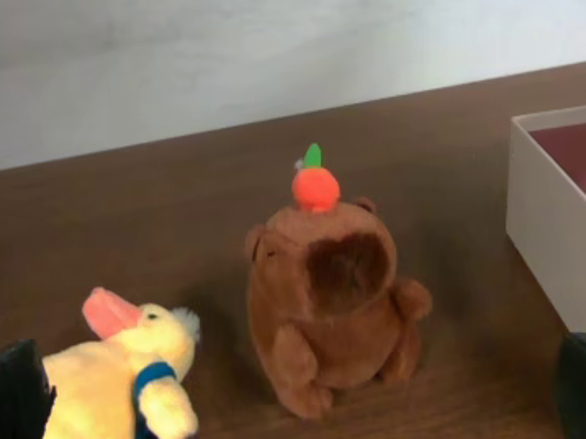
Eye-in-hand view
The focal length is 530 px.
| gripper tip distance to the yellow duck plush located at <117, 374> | 200 mm |
